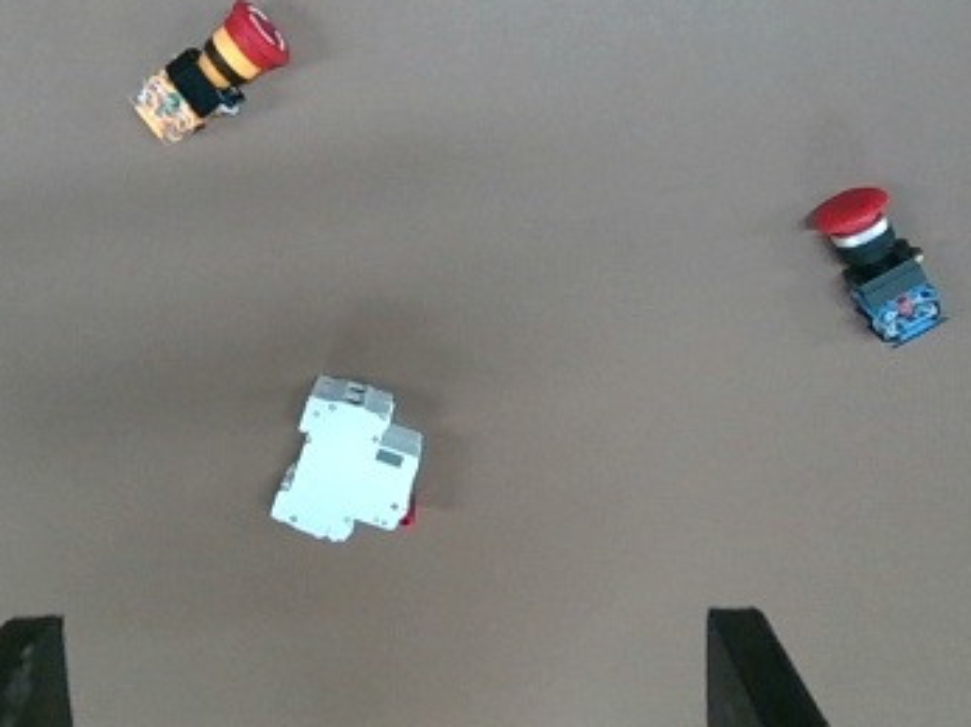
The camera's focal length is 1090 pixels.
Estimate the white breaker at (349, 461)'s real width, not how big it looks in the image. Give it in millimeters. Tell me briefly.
Measured across, the white breaker at (349, 461) comes to 62 mm.

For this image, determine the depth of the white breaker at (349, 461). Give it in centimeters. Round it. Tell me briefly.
The white breaker at (349, 461) lies at roughly 57 cm from the camera.

